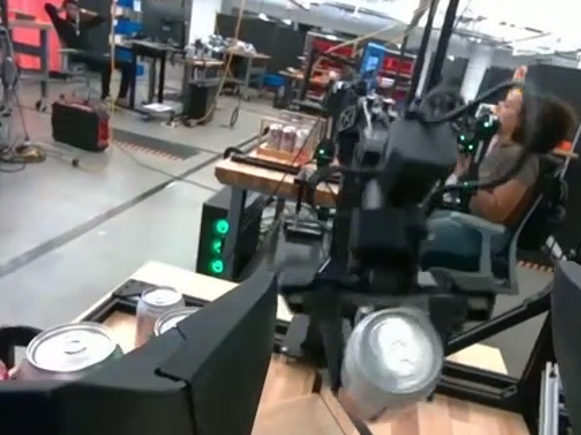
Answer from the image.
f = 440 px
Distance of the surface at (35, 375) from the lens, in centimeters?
30.3 cm.
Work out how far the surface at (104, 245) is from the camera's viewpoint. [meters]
2.866 m.
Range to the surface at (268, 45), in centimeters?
548.8 cm.
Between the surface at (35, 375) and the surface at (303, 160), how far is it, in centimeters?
177.7 cm.
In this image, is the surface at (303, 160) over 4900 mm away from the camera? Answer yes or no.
No.
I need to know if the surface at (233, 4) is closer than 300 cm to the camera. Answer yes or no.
No.
